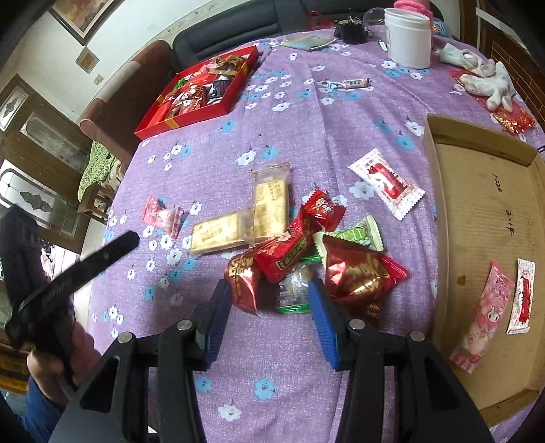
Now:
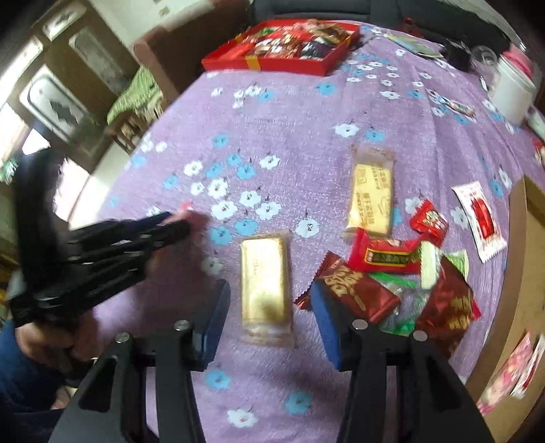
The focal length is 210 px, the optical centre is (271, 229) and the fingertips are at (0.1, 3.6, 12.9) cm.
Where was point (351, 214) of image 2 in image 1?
[254, 229]
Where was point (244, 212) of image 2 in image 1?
[187, 253]
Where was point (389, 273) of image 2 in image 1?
[294, 265]
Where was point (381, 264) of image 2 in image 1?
[281, 261]
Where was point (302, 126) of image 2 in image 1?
[214, 169]
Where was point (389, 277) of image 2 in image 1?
[297, 270]
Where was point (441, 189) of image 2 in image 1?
[337, 173]
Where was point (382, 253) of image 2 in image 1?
[280, 254]
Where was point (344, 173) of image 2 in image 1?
[248, 197]
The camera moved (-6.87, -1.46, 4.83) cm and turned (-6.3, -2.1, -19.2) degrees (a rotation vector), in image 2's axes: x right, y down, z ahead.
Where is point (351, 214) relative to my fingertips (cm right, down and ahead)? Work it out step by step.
Match in image 1: (254, 229)
Lens distortion: small
Without the rotation = (254, 229) rotated by (6.3, 2.1, 19.2) degrees = (266, 202)
Shift in x = 266 - 351 = -85 px
Pixels from centre = 266 - 271 = -5 px
Depth = (focal length * move right - pixels from centre * move ahead) / shift = (210 * (-6.87) - (-5) * 4.83) / (-85) = (-1442.7 - (-24.15)) / (-85) = -1418.55 / (-85) = 16.7 cm
Right of the camera: about 6.7 cm
Down from the camera: about -1.2 cm
Offset = (right, down, depth) - fingertips = (6.7, -1.2, 16.7) - (0.1, 3.6, 12.9) = (6.6, -4.8, 3.8) cm
Between the fingers? no
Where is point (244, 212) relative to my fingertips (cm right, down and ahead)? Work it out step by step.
Match in image 1: (187, 253)
Lens distortion: too large to triangulate
Estimated depth: about 19.7 cm
Right of the camera = (x - centre x) * depth / focal length = (244 - 271) * 19.7 / 210 = -2.5 cm
Down from the camera = (y - centre y) * depth / focal length = (212 - 229) * 19.7 / 210 = -1.6 cm
Offset = (right, down, depth) - fingertips = (-2.5, -1.6, 19.7) - (0.1, 3.6, 12.9) = (-2.6, -5.2, 6.8) cm
Between the fingers? no
